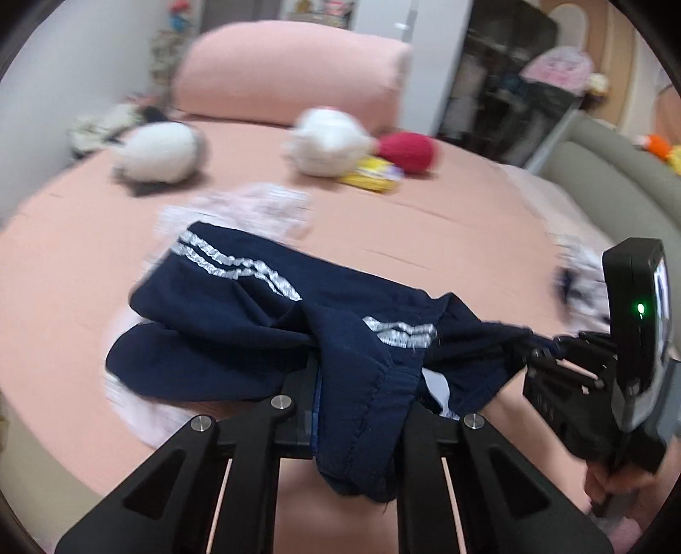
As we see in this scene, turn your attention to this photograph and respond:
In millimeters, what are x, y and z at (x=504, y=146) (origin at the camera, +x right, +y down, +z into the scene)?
(1442, -1148, 1673)

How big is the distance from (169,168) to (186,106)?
0.610 meters

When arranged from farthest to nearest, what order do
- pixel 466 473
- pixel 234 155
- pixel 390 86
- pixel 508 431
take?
pixel 390 86
pixel 234 155
pixel 508 431
pixel 466 473

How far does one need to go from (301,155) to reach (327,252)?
9.41 inches

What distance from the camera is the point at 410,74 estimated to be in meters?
1.408

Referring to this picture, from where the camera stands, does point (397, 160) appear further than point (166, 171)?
Yes

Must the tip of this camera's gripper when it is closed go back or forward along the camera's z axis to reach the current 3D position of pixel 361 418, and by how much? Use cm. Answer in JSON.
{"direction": "back", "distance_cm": 5.2}

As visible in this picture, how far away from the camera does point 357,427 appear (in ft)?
0.252

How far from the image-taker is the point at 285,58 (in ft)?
1.817

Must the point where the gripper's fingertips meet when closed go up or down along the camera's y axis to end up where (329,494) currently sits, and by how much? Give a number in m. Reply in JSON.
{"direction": "down", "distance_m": 0.114}

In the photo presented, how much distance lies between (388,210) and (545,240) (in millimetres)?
480

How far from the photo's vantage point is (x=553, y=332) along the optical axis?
296mm

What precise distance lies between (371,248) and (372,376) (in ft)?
0.857

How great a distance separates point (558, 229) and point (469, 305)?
657 millimetres

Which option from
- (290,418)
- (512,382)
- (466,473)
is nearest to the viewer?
(466,473)

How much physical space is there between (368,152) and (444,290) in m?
0.334

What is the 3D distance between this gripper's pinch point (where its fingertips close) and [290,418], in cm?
5.9

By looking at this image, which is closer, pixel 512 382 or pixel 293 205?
pixel 512 382

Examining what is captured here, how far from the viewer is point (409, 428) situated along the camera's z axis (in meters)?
0.068

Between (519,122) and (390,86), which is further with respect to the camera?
(519,122)

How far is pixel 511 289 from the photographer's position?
342 millimetres

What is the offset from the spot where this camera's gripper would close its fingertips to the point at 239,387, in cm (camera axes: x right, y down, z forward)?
(-5.9, 3.1, 1.7)

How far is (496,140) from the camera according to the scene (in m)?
1.657

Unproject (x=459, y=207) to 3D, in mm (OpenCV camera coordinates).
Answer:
(263, -157, 497)

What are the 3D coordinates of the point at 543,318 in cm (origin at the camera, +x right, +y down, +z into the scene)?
(32.7, 5.7, 31.3)

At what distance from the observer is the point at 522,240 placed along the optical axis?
475mm

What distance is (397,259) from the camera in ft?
1.085
